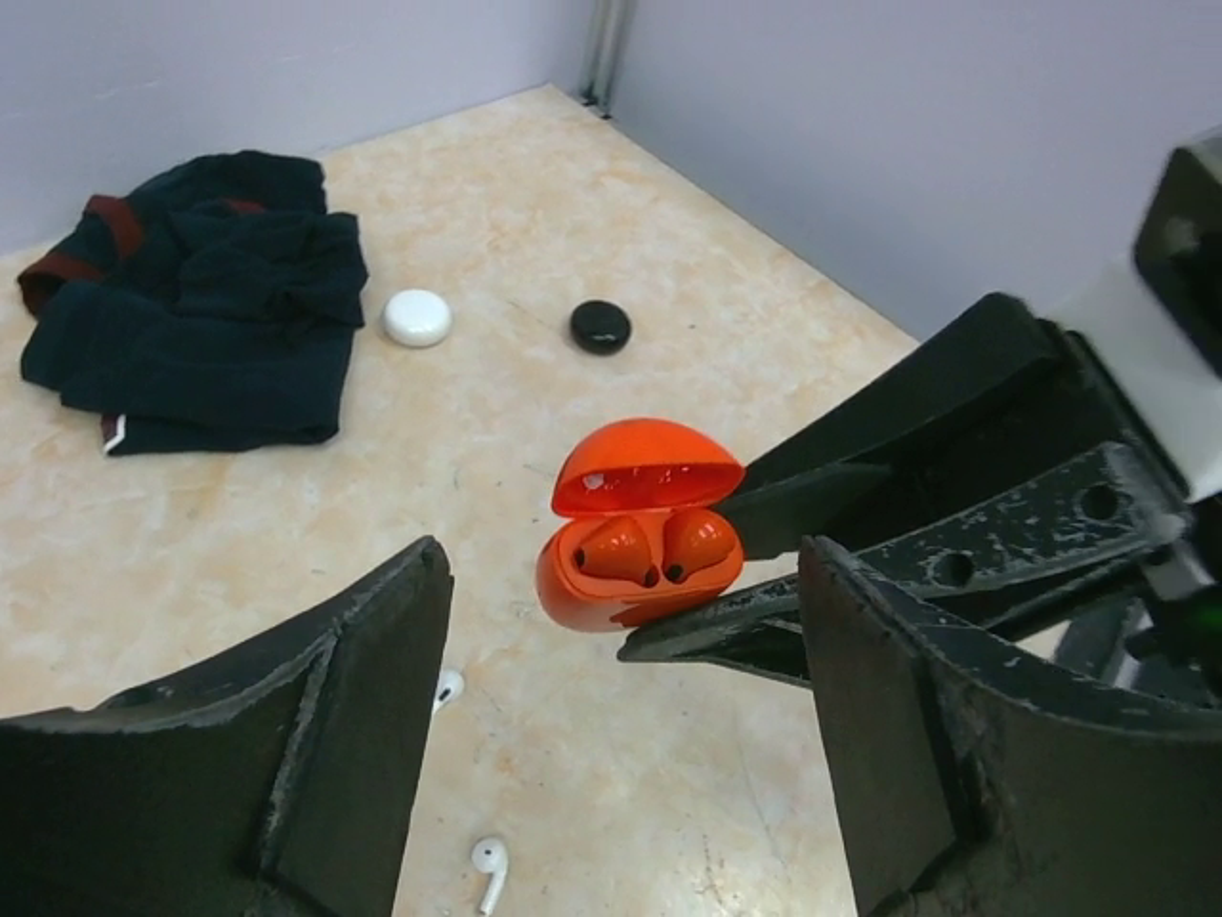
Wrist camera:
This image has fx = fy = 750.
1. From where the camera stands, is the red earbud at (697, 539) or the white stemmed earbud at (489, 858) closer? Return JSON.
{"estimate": "red earbud"}
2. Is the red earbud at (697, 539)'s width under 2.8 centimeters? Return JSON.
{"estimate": true}
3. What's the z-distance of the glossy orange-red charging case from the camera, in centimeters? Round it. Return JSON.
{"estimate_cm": 16}
